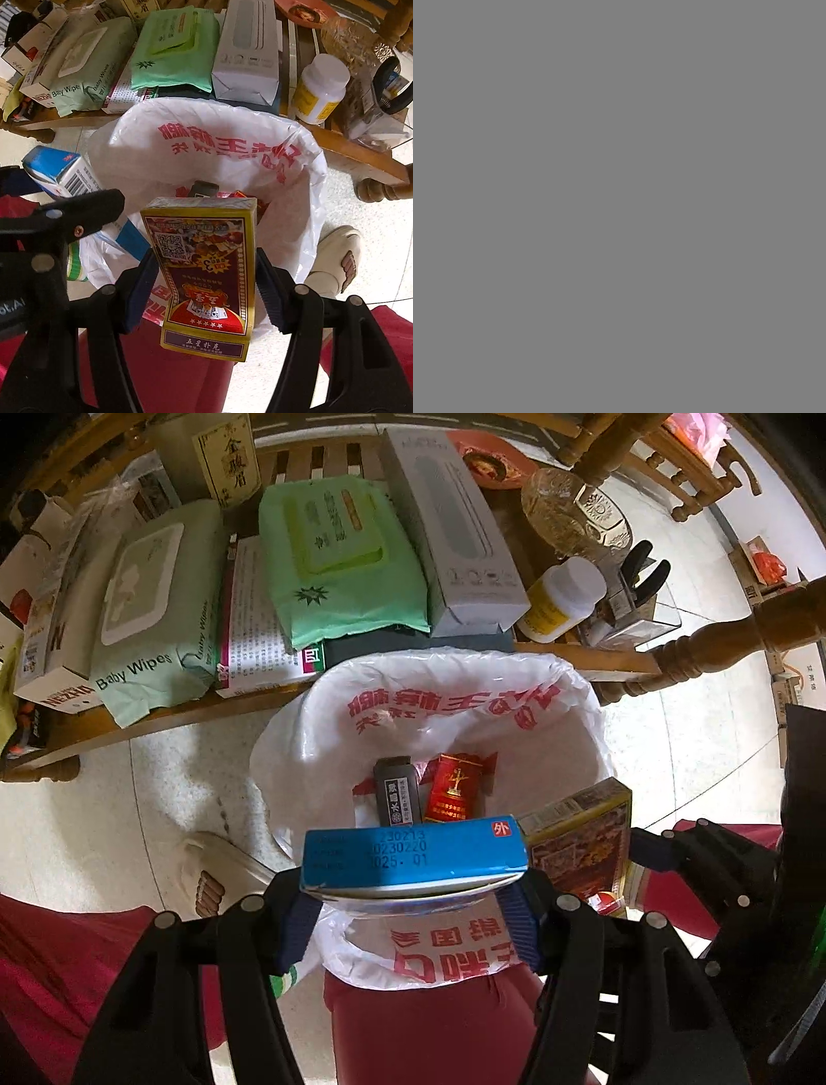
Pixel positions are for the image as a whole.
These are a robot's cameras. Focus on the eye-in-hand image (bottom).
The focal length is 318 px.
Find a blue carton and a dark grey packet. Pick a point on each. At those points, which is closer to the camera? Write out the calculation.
Blue carton: pixel (413, 852), depth ≈ 7.9 cm
Dark grey packet: pixel (395, 793), depth ≈ 37.3 cm
Compare the depths: 7.9 < 37.3
Answer: blue carton
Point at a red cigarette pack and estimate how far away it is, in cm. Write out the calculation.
Location: (454, 791)
Edges: (433, 784), (477, 793)
Span in the image = √((477 − 433)² + (793 − 784)²) = 45 px
True span ≈ 5.7 cm
Depth = focal length × true span ÷ span in the image = 318 × 5.7 ÷ 45 = 40.3 cm
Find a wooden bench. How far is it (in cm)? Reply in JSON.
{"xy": [171, 718], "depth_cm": 21.0}
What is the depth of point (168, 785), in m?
0.353
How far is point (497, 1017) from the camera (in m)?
0.238
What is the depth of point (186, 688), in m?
0.177
